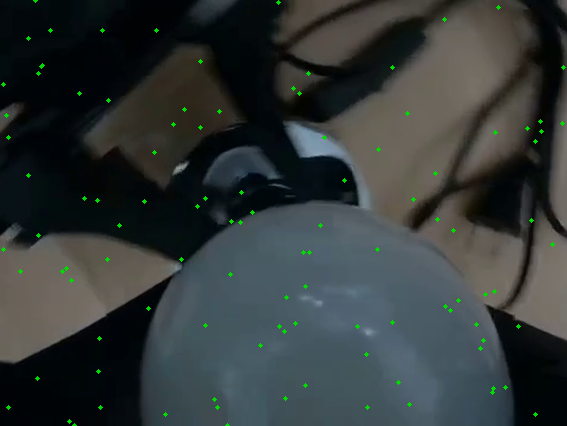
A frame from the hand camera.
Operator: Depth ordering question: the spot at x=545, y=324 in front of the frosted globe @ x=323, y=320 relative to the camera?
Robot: No.
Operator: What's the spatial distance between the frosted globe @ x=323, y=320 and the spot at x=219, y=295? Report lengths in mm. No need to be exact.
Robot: Roughly 17 mm.
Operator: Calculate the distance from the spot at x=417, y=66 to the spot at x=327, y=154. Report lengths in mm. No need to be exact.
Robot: Roughly 63 mm.
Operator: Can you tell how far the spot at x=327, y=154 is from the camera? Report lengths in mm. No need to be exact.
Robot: Roughly 182 mm.
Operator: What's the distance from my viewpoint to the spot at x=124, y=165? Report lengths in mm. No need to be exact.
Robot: Roughly 135 mm.
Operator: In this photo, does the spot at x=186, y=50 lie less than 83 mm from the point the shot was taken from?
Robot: No.
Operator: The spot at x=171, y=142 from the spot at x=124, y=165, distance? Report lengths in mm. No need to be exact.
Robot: Roughly 50 mm.
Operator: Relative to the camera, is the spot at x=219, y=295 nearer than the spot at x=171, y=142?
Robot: Yes.
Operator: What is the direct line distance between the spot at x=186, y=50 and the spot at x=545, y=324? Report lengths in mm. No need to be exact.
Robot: Roughly 229 mm.
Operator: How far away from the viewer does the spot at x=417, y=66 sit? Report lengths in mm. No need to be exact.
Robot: Roughly 192 mm.
